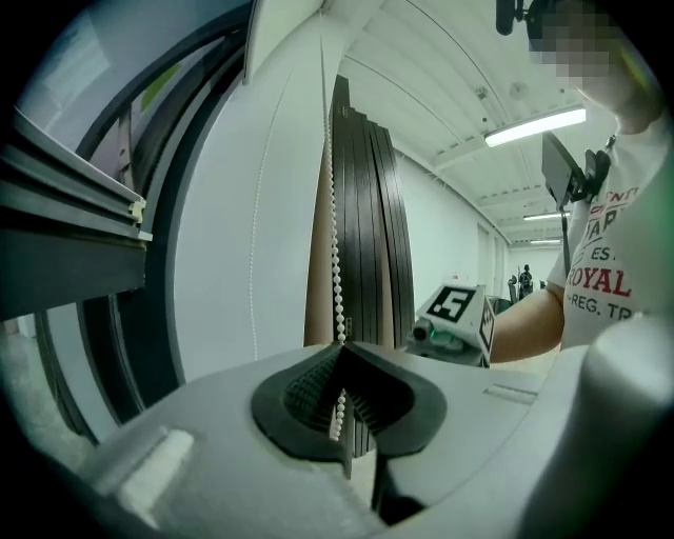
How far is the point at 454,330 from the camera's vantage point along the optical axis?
0.139m

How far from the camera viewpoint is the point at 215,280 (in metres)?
0.238

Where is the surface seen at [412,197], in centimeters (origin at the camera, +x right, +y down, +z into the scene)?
(101.9, -96.7, 196.5)

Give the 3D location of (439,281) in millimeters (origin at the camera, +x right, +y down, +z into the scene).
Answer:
(1574, 218, 2215)

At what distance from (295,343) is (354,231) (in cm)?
38.1

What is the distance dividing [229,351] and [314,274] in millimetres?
241

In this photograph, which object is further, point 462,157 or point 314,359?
point 462,157

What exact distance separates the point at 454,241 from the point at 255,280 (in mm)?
3132

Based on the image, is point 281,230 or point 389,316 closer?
point 281,230

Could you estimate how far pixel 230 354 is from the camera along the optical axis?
24.6 cm

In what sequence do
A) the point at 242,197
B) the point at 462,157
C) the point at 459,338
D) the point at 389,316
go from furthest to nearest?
the point at 462,157, the point at 389,316, the point at 242,197, the point at 459,338

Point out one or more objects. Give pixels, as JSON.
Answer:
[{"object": "bead chain", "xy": [334, 232]}]

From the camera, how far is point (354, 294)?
0.505 meters

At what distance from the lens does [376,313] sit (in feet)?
1.850

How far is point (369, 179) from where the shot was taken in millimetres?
554

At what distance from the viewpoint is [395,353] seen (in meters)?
0.086

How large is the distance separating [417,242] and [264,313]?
7.013 feet

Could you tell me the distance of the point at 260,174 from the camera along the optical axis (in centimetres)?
26.2
